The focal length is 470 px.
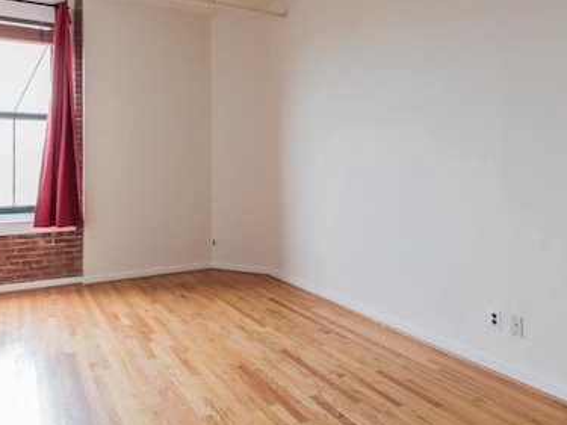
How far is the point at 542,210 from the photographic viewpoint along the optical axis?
2619 mm

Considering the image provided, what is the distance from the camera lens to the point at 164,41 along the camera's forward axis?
555 centimetres

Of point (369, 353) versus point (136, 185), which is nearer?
point (369, 353)

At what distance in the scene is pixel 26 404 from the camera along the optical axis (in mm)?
2774

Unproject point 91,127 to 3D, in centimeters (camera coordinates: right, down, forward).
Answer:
(-211, -95, 531)

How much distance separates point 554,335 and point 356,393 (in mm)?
1153

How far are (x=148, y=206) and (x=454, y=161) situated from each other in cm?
378

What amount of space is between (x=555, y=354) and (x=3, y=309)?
4.48 m

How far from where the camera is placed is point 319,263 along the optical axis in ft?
15.6

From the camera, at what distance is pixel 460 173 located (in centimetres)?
310

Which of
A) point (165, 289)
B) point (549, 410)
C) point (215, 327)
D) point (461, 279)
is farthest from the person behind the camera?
point (165, 289)

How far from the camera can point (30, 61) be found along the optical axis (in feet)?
16.9

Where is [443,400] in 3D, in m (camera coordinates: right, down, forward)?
(0.88, 1.02, 2.65)

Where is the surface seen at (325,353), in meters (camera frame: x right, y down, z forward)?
(0.30, 0.95, 3.33)

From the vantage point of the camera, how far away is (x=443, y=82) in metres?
3.16

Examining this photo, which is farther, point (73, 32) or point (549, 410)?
point (73, 32)

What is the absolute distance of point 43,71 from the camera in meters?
5.21

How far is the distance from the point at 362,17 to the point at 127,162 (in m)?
3.16

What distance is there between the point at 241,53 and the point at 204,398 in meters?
4.09

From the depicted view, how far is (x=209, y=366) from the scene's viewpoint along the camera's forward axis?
3.17 m

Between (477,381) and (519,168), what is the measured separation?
1290 mm

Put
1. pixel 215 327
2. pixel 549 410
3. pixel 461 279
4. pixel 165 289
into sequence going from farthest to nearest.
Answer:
pixel 165 289
pixel 215 327
pixel 461 279
pixel 549 410

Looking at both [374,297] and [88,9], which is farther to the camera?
[88,9]
